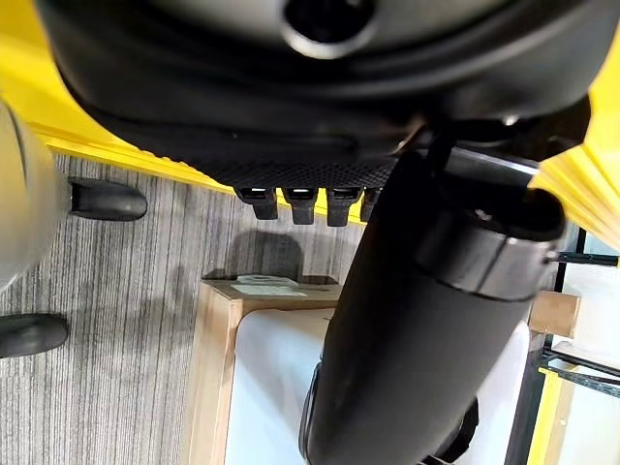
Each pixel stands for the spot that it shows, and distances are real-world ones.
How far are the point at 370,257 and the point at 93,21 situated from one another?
5.7 cm

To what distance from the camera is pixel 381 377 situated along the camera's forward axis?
6.3 centimetres

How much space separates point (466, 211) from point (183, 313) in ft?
2.159

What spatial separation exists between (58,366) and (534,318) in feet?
6.889

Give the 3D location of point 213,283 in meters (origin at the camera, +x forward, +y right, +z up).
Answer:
(0.577, -0.219, -0.076)

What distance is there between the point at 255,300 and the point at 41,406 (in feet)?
1.392

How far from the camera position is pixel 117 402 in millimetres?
562

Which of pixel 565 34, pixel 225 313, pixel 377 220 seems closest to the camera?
pixel 565 34

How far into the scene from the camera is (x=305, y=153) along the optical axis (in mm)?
60

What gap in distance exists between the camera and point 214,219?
2.025 ft

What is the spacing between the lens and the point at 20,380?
1.567ft

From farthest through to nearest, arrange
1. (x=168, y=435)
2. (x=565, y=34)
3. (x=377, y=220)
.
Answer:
(x=168, y=435), (x=377, y=220), (x=565, y=34)

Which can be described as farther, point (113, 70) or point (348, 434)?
point (348, 434)

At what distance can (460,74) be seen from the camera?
4.4 cm

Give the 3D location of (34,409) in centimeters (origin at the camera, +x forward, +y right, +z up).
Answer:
(49.3, -50.0, -28.3)

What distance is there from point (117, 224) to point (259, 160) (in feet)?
1.909

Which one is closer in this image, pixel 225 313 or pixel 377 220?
pixel 377 220

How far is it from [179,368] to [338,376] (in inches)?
26.25

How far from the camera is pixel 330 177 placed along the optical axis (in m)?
0.083

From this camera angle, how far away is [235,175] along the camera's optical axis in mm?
81

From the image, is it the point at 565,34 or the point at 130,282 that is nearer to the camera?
the point at 565,34

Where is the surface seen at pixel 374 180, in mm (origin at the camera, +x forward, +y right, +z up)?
(83, 14, 18)

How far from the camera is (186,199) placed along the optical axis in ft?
1.908
